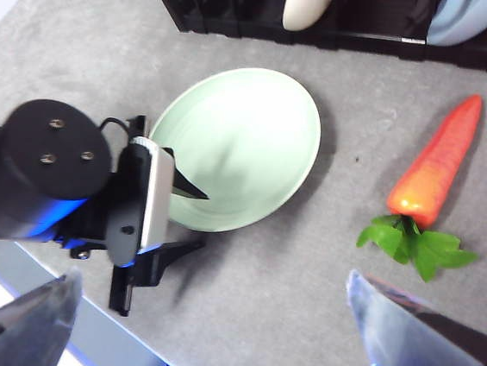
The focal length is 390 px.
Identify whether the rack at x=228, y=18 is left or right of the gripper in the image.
Horizontally, the rack at x=228, y=18 is offset from the gripper to the right.
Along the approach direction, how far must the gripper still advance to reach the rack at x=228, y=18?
Along where the gripper points, the separation between its tips and the rack at x=228, y=18 is 43.0 cm.
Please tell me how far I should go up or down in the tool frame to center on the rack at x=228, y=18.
Aligning the fingers with the rack at x=228, y=18, as seen in the wrist camera, takes a vertical move of 11.5 cm up.
